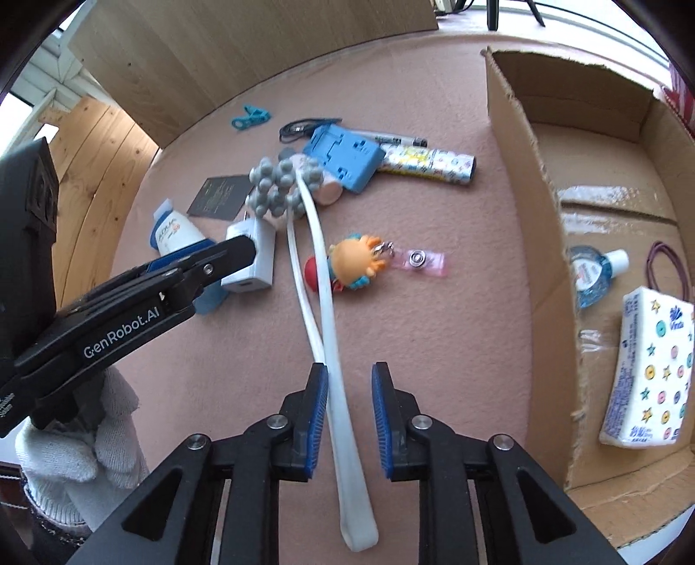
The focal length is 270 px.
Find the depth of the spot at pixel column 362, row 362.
I'd say 5.7 inches.
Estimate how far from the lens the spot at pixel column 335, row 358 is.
That's 5.0 inches.
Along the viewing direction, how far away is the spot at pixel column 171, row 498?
The spot at pixel column 171, row 498 sits about 1.8 inches away.
